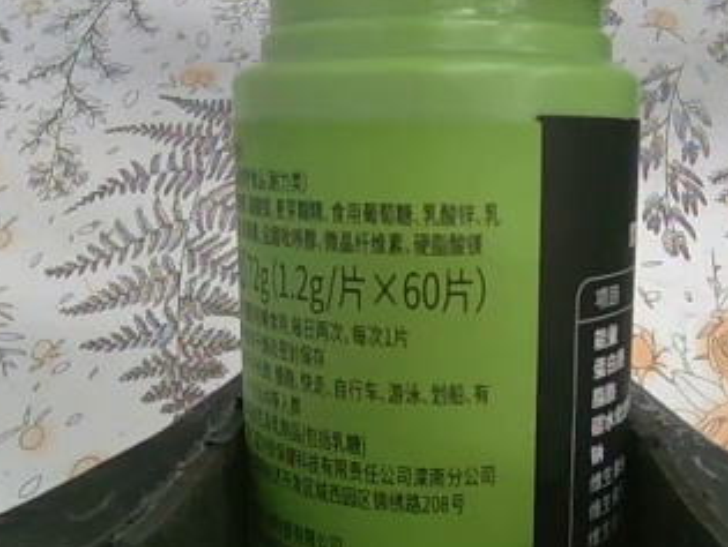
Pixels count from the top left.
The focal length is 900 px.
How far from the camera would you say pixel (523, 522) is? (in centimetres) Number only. 9.5
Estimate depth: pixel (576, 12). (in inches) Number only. 3.8
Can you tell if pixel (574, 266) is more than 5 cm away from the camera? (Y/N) Y
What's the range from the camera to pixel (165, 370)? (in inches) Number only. 12.8
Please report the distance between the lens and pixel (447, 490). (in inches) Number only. 3.7
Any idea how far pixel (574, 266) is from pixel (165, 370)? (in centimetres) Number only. 25.3
